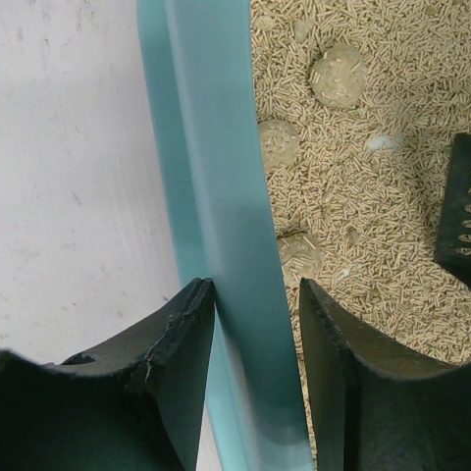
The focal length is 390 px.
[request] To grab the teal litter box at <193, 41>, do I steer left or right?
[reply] left
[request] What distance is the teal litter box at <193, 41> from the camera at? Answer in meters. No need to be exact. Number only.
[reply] 0.09
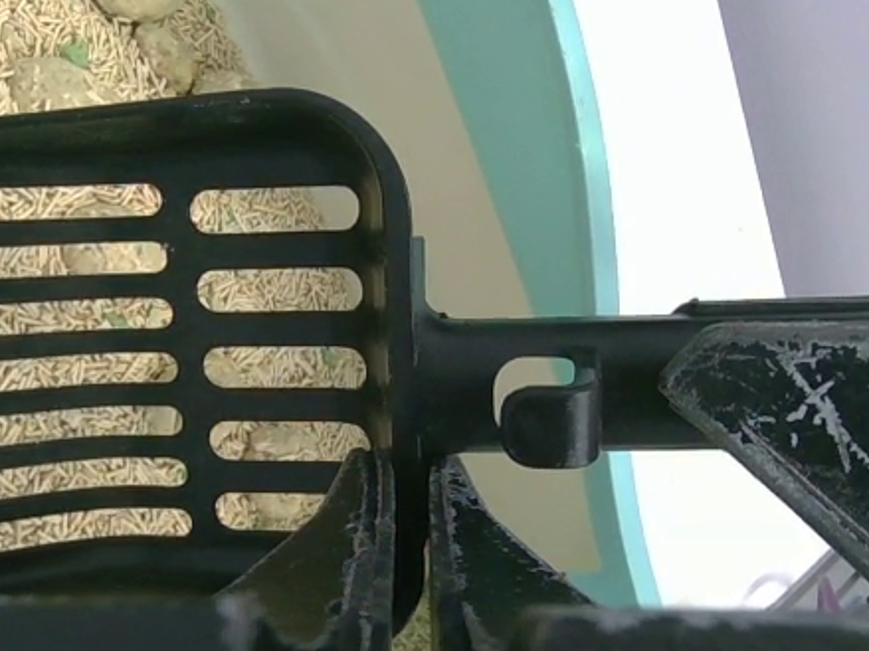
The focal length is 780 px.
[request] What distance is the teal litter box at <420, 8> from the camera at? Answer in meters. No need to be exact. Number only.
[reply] 0.26
